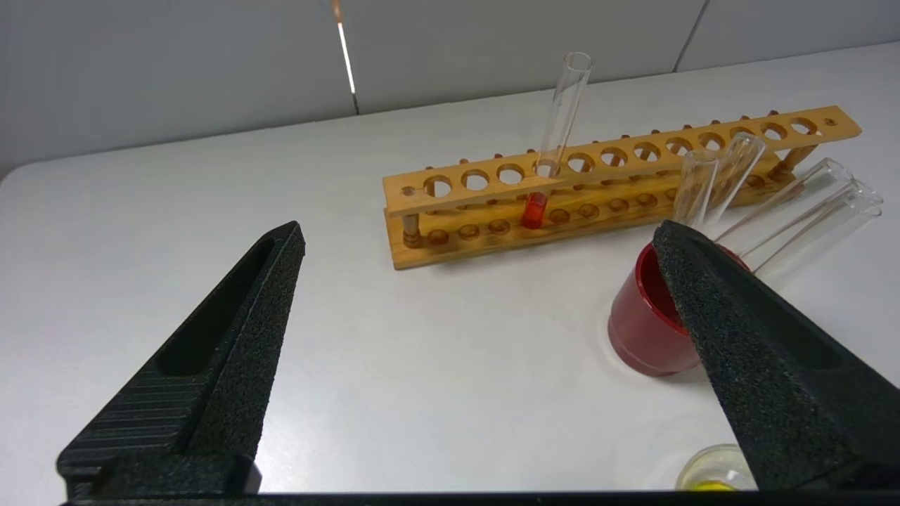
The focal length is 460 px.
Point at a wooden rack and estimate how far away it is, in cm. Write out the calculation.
Pixel: (432, 229)
Edge pixels: (387, 223), (859, 134)
Apparent size = sqrt((859 - 387)**2 + (223 - 134)**2) = 480 px
Real size ~ 41.8 cm
Depth = focal length * real size / apparent size = 460 * 41.8 / 480 = 40.1 cm
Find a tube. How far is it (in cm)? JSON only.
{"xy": [576, 62], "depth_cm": 28.1}
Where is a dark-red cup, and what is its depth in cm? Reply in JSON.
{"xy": [651, 341], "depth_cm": 31.3}
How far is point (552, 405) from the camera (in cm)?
34.4
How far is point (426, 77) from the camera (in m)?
0.51
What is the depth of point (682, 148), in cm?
39.3
